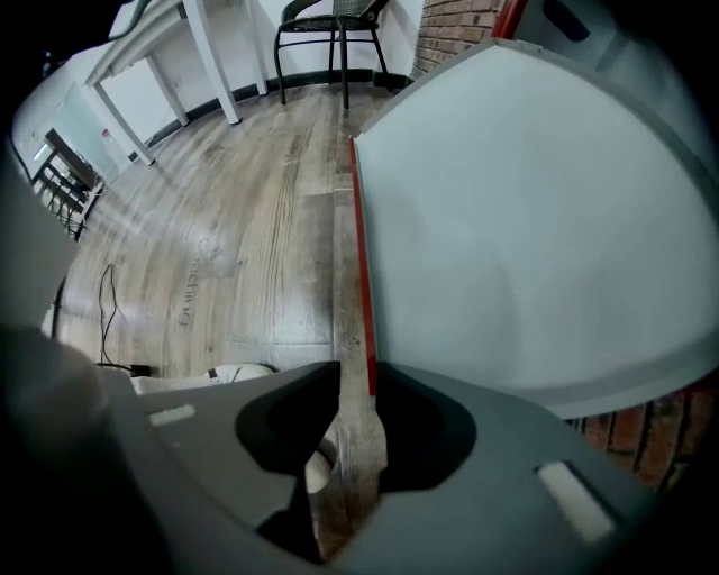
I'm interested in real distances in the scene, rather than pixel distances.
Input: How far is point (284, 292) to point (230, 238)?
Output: 196 mm
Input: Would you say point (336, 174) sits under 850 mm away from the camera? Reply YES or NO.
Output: YES
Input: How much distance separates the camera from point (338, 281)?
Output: 291 mm
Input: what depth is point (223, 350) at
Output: 245 mm
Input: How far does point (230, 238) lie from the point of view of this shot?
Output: 318 mm
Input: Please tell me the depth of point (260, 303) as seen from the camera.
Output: 275 mm
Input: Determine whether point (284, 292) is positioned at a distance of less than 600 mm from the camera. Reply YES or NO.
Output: YES
